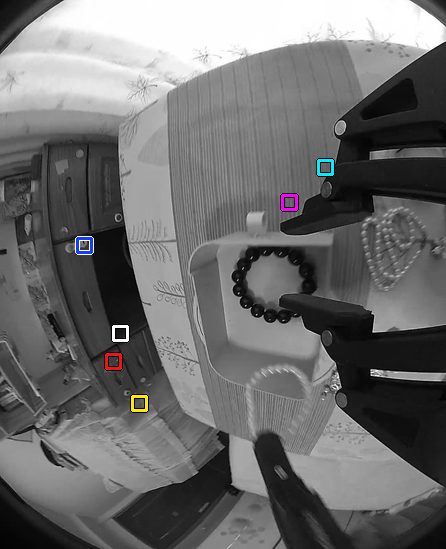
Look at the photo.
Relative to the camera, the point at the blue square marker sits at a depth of 62.2 centimeters.
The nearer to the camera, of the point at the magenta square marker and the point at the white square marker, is the point at the magenta square marker.
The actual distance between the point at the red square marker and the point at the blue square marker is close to 53.5 centimeters.
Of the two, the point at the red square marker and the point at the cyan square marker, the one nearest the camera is the point at the cyan square marker.
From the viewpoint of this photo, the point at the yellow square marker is 90.7 centimeters away.
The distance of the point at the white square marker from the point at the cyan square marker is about 98.2 centimeters.
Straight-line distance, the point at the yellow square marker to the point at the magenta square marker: 125.4 centimeters.
